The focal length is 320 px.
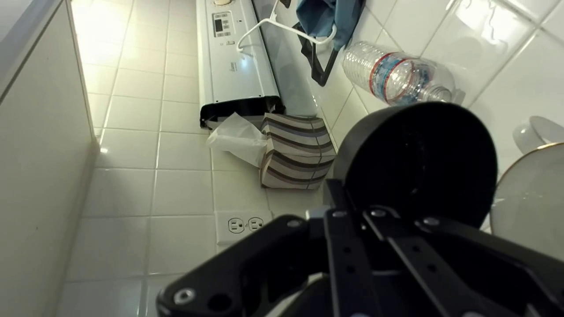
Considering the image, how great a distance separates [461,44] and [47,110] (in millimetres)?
502

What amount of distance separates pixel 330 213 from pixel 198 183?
1.813ft

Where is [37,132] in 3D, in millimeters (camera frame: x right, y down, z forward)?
(-283, -33, 370)

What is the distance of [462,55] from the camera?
0.37 m

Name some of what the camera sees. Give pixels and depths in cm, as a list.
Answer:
- black cup (416,163): 20.5 cm

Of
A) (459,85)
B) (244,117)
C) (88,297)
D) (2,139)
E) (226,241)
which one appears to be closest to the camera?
(2,139)

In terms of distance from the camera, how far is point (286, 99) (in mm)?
889

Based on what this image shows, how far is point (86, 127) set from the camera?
0.59 metres

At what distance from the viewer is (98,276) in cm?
49.3

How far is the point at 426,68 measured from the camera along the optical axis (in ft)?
1.23

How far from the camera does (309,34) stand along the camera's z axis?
61.2 cm

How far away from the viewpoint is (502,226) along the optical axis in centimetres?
21.4

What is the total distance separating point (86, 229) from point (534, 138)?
1.972 feet

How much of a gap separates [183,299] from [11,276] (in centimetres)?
36.0

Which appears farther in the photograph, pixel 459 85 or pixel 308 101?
pixel 308 101

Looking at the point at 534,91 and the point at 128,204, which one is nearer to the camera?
the point at 534,91

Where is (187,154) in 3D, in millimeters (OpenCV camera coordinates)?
(-207, -13, 692)

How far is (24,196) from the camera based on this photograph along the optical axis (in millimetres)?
349
